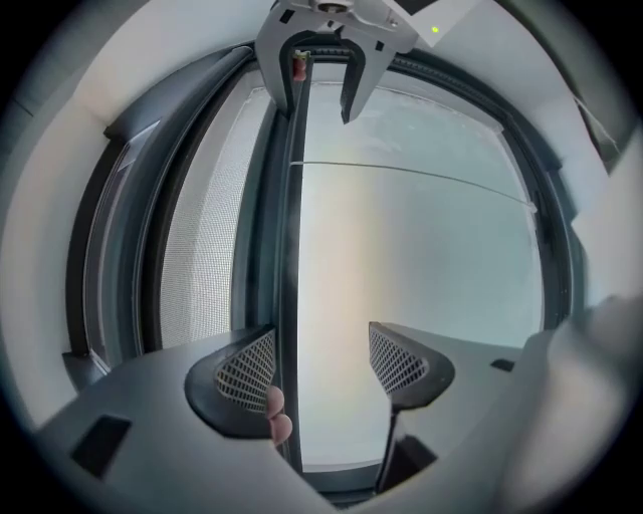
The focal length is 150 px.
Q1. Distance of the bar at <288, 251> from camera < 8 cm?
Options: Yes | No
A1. No

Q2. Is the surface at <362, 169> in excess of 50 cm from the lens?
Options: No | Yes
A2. No

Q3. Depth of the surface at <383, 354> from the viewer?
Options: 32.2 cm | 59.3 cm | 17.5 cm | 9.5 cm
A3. 9.5 cm

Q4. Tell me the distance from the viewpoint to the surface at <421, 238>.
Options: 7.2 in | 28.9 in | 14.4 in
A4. 7.2 in

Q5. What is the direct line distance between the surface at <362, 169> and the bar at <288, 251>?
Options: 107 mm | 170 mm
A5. 170 mm

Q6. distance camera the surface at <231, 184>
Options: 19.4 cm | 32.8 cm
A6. 19.4 cm

